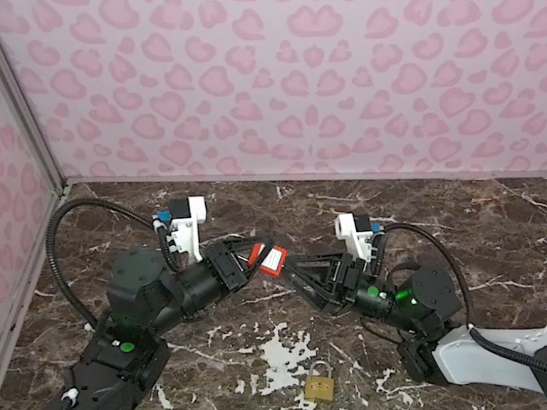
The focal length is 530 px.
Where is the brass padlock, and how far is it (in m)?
(323, 389), 0.896 m
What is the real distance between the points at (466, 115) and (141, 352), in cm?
86.6
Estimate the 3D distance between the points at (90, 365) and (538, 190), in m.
1.04
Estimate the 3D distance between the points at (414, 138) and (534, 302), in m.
0.42
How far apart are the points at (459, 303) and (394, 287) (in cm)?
10.0
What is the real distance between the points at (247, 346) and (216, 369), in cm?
6.8
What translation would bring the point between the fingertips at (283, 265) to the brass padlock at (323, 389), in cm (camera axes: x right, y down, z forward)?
6.7, 22.0, 14.9
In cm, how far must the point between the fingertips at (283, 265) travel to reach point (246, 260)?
6.2
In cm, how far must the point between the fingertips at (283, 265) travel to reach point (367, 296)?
12.3
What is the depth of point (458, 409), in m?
0.89
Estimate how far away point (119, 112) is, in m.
1.13
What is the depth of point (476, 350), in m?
0.62
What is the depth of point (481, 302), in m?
1.02
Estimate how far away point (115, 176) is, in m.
1.27
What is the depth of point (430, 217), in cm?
115.8
